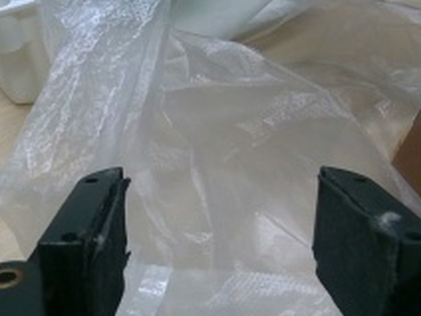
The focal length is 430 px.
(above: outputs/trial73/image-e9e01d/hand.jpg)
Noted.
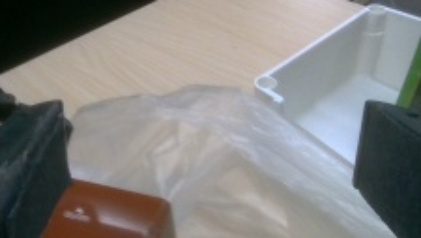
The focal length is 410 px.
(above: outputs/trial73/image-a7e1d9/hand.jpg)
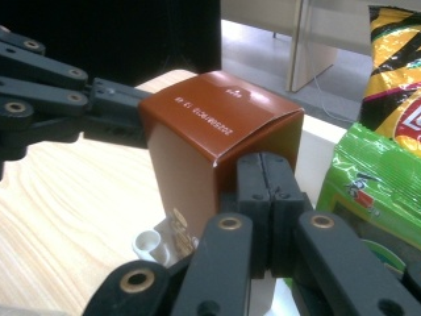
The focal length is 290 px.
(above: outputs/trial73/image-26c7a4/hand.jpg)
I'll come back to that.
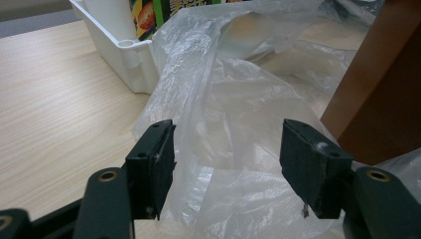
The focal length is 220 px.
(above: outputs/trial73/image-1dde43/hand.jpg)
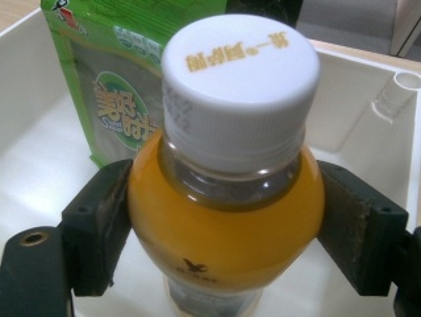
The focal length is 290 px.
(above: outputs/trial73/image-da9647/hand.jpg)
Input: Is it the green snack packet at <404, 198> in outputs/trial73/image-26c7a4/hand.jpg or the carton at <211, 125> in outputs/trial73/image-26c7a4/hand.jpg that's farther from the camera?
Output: The green snack packet sits farther back.
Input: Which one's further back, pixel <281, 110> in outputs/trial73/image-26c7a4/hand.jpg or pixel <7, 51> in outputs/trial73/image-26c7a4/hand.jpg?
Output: Pixel <7, 51> in outputs/trial73/image-26c7a4/hand.jpg, I'd say.
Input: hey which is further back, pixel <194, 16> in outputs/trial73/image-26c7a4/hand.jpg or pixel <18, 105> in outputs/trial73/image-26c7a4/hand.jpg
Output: Pixel <194, 16> in outputs/trial73/image-26c7a4/hand.jpg is the more distant one.
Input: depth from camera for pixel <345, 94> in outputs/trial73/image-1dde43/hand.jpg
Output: The depth is 6.0 inches.
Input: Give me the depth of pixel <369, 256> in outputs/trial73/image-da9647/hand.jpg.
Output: 2.8 inches from the camera.
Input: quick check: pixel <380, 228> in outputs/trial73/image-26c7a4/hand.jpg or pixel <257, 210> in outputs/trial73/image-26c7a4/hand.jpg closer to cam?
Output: Pixel <257, 210> in outputs/trial73/image-26c7a4/hand.jpg, it seems.
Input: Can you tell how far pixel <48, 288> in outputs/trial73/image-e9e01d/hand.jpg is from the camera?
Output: Roughly 2.7 inches.
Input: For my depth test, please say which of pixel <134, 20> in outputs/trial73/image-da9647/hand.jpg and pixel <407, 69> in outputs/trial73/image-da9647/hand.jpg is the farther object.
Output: The more distant is pixel <407, 69> in outputs/trial73/image-da9647/hand.jpg.
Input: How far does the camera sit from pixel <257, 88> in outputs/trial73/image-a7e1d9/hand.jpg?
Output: Approximately 13.7 inches.
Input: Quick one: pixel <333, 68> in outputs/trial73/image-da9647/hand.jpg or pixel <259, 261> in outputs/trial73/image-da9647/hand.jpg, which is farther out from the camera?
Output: That's pixel <333, 68> in outputs/trial73/image-da9647/hand.jpg.
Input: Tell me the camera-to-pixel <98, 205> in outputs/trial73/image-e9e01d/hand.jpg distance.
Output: 3.1 inches or so.
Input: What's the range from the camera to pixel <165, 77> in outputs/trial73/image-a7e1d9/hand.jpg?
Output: Pixel <165, 77> in outputs/trial73/image-a7e1d9/hand.jpg sits about 19.5 inches away.
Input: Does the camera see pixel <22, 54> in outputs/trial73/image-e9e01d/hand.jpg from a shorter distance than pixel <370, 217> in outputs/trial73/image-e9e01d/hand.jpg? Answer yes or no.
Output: no
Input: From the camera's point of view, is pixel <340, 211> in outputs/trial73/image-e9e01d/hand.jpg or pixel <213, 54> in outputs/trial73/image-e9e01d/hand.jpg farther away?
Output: Pixel <213, 54> in outputs/trial73/image-e9e01d/hand.jpg, I'd say.
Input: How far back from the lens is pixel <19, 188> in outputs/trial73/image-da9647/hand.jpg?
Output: Somewhere near 8.8 inches.
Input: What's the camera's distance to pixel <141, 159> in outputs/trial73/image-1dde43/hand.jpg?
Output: About 2.6 inches from the camera.
